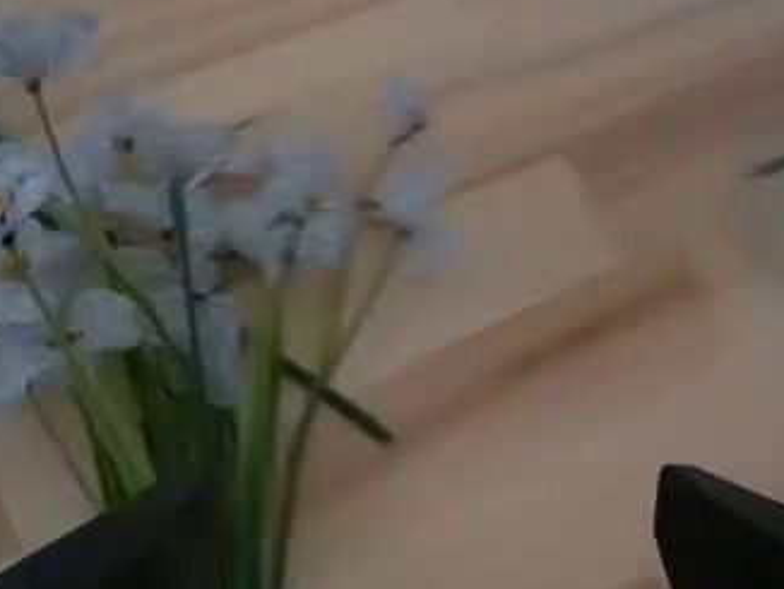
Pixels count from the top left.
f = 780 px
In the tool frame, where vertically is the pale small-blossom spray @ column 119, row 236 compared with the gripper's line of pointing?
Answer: up by 0.4 in
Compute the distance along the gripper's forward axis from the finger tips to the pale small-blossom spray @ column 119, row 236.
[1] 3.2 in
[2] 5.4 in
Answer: [2]
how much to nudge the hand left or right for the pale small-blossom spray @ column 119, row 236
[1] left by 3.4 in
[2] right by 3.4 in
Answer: [1]
